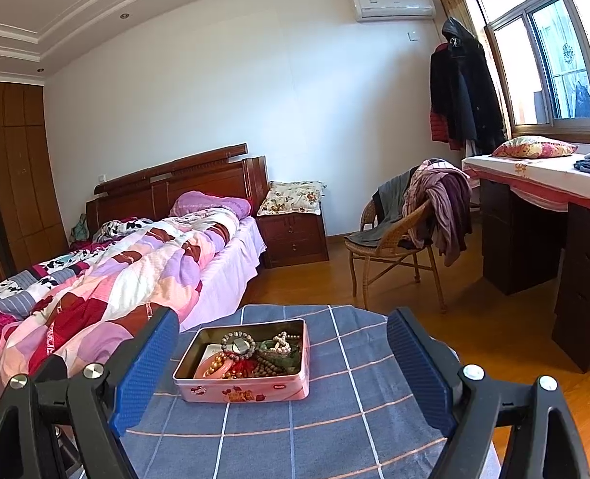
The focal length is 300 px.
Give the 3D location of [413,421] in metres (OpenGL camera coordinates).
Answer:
(0.141, -0.215, -0.282)

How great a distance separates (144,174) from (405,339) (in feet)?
9.703

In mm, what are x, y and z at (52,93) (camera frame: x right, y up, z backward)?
(-3082, 1846, -2451)

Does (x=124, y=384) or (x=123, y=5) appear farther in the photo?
(x=123, y=5)

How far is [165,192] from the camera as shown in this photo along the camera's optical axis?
8.219ft

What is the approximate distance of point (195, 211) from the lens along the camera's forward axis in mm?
2163

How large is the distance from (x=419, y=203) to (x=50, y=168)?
3964 mm

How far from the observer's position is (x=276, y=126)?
248.3cm

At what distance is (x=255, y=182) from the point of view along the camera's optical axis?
2.410 meters

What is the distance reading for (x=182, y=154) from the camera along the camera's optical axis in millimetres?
2591

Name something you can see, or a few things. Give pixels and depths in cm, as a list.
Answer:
- pink metal tin (243, 391): 37.1 cm
- blue checked cloth (303, 441): 29.8 cm
- wicker chair (394, 254): 130.0 cm
- jewelry (252, 357): 44.6 cm

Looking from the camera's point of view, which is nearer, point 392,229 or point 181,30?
point 392,229

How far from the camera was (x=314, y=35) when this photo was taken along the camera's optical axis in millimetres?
2246

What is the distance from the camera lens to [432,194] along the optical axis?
1121 mm

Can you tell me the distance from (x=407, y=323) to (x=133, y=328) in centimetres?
83.3

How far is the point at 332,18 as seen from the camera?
2186 millimetres

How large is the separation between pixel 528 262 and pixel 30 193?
453.0 cm

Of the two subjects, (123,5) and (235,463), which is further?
(123,5)
